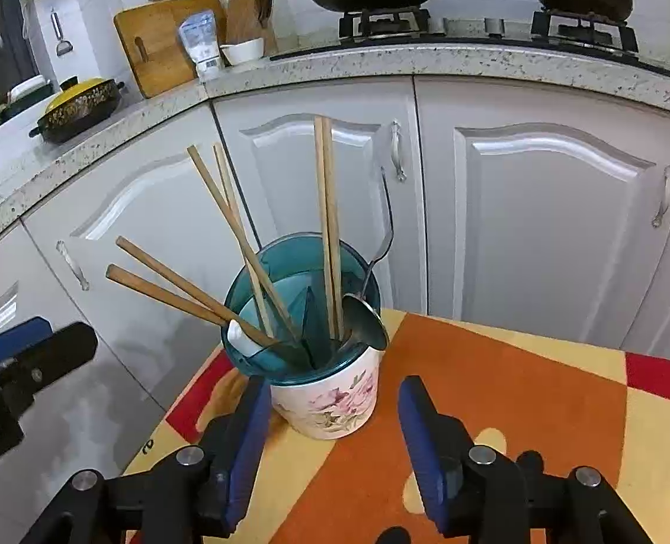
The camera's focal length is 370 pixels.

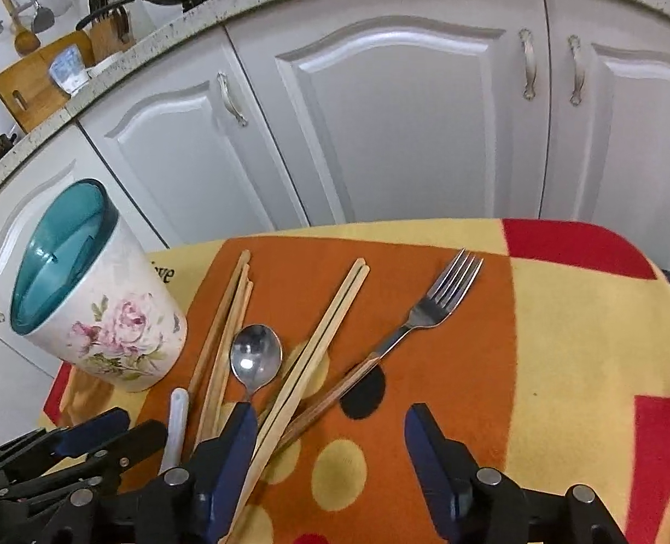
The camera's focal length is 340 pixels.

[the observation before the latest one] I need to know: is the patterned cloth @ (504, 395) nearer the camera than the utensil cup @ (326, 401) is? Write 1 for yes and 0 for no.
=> 0
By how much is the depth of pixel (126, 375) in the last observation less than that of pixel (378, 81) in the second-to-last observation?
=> 0.31 meters
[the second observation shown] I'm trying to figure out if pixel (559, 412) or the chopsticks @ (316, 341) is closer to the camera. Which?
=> pixel (559, 412)
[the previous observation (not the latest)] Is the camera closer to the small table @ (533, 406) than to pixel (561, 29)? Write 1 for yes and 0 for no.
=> 1
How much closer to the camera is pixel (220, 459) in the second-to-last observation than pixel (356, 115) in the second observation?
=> 0.41 meters
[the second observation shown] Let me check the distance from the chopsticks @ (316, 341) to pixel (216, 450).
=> 0.13 meters
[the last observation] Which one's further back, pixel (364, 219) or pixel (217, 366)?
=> pixel (364, 219)
